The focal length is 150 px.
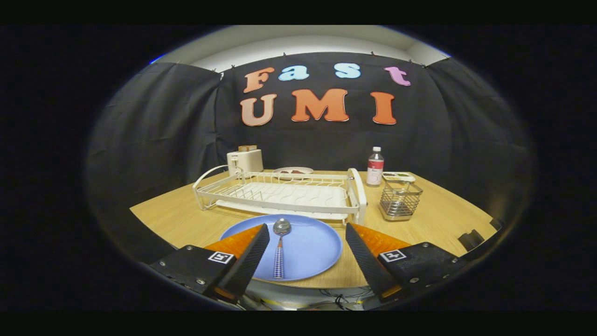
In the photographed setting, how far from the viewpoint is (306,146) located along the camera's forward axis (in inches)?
35.32

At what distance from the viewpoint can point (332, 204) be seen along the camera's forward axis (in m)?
0.415

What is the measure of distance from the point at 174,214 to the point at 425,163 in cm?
126.5

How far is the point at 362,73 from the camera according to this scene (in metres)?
0.698

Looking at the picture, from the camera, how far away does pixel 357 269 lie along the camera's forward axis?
0.573 feet

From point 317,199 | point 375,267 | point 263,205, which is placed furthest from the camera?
point 317,199

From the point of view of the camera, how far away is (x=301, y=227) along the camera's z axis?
29.9 cm

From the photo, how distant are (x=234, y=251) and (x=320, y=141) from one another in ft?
2.784

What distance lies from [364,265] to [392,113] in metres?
0.948

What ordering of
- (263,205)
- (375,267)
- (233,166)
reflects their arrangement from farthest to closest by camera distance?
1. (233,166)
2. (263,205)
3. (375,267)

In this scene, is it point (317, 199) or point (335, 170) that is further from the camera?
point (335, 170)

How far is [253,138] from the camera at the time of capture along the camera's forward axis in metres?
0.958

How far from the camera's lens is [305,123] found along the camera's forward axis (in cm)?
86.3

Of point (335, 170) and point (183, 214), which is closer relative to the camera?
point (183, 214)

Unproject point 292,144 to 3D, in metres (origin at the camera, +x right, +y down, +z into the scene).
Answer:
(-0.061, -0.208, 0.912)

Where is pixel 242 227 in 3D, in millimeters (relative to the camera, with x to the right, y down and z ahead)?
(-120, 123, 274)

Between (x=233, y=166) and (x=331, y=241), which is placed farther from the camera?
(x=233, y=166)

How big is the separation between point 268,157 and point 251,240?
2.932ft

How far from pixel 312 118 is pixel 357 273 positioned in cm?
86.9

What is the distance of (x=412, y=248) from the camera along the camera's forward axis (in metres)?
0.069

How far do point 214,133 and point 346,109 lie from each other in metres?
0.947

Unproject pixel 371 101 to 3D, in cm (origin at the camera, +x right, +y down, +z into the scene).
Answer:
(40.7, -49.3, 74.2)

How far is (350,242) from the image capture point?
13.2 cm
